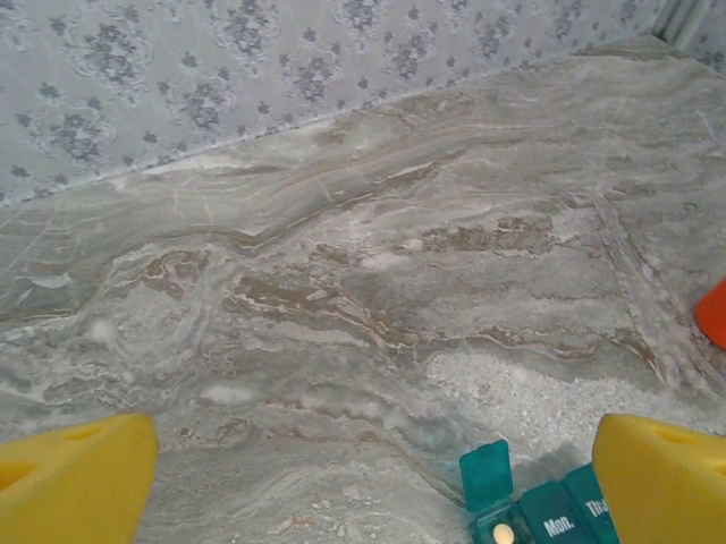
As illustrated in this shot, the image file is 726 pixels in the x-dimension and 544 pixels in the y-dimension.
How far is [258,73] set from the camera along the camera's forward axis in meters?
0.434

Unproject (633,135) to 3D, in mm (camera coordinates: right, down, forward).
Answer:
(286, -148, 476)

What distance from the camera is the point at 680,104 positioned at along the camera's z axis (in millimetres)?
511

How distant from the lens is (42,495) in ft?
0.202

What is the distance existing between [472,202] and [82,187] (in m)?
0.364

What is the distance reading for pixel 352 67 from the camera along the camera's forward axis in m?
0.475

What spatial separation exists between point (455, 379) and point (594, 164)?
283 millimetres

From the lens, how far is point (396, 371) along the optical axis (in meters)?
0.311

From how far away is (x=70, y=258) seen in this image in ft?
1.192

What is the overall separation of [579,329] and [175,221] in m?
0.344

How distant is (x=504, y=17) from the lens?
20.31 inches

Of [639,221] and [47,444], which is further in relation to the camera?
[639,221]

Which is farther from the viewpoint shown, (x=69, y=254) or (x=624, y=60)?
(x=624, y=60)

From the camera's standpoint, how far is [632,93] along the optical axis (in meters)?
0.525

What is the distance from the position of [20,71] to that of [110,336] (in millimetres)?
225

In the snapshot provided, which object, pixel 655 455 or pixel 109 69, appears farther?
pixel 109 69

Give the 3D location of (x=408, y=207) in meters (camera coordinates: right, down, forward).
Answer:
(0.037, -0.059, 0.404)

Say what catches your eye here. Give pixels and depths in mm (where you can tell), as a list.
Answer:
- pale round pill (503, 533)
- lid (488, 474): 232 mm
